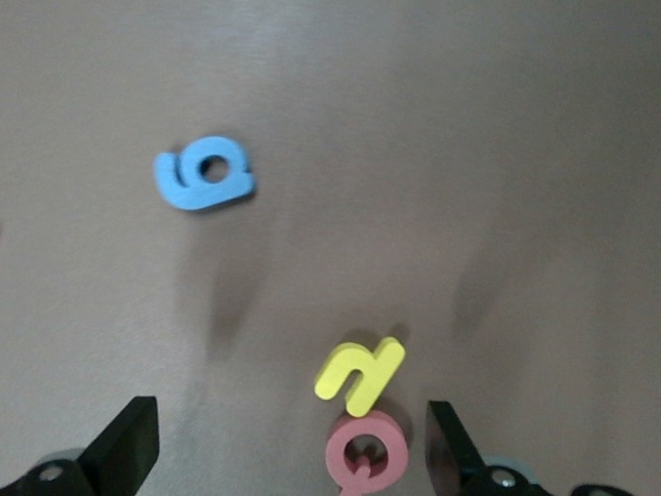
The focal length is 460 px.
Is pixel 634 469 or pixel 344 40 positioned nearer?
pixel 344 40

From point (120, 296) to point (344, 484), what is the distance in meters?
0.11

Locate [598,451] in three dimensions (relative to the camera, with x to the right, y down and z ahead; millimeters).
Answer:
(108, 82, 184)

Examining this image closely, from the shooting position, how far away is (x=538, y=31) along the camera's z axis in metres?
0.16

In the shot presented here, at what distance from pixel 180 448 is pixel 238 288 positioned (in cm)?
7.1

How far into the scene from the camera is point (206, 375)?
178 millimetres

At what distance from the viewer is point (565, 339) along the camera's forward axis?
17.8 cm

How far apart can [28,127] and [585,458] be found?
25.1 cm

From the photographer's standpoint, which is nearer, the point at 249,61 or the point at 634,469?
the point at 249,61

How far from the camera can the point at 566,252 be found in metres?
0.17

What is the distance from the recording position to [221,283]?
0.17 meters

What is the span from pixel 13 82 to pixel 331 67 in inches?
4.54

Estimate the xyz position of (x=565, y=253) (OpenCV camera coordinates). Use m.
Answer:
(0.089, 0.002, 0.174)

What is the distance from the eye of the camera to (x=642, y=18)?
0.16 m

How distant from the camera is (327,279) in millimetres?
173

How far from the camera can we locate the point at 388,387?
0.588 ft

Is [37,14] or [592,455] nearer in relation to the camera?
[37,14]

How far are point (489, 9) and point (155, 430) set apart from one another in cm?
18.5

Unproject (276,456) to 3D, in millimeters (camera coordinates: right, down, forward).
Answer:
(-22, 84, 182)

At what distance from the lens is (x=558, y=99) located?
16.6cm

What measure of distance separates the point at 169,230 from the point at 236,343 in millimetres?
50
